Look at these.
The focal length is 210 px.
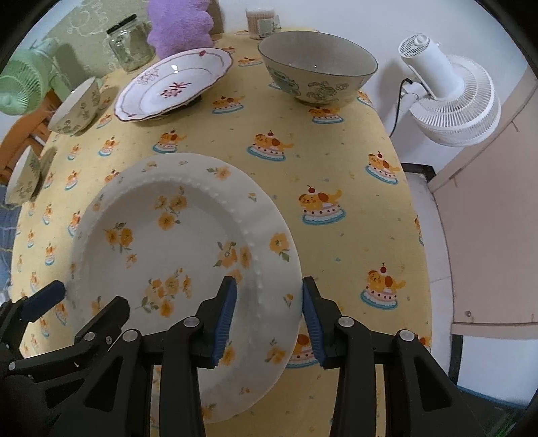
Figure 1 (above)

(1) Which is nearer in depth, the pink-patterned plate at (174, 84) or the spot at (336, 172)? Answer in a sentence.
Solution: The spot at (336, 172) is closer to the camera.
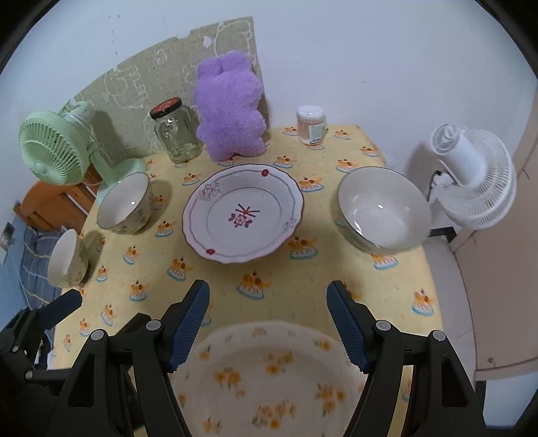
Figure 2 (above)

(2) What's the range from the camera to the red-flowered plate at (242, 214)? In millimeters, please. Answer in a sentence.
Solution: It's roughly 313 mm from the lens.
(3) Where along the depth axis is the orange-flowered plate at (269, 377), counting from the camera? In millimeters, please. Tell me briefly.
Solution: About 176 mm from the camera.
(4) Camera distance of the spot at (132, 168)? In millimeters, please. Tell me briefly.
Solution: Close to 429 mm.
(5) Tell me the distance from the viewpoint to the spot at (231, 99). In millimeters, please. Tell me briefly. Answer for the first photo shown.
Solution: Around 215 mm.
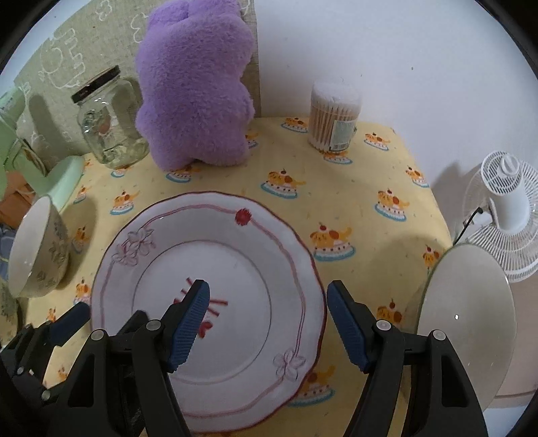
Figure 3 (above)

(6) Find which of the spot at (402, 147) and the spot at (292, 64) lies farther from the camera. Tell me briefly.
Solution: The spot at (402, 147), I'd say.
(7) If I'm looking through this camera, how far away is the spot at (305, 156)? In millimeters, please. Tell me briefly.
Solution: 222 mm, roughly.
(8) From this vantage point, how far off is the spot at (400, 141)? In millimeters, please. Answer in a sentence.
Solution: I'd estimate 247 mm.
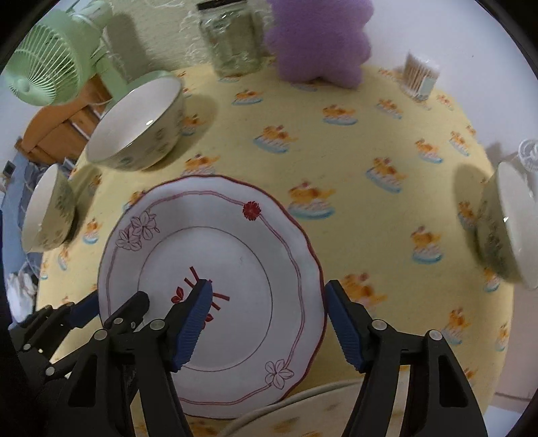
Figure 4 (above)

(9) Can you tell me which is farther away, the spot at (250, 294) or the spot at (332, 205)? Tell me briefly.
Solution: The spot at (332, 205), I'd say.
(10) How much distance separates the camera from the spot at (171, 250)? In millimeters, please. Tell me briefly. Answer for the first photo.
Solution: Roughly 139 mm.
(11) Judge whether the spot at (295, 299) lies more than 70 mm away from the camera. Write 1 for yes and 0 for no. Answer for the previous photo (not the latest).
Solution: 1
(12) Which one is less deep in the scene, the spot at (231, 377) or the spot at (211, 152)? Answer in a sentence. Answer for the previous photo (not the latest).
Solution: I'd say the spot at (231, 377).
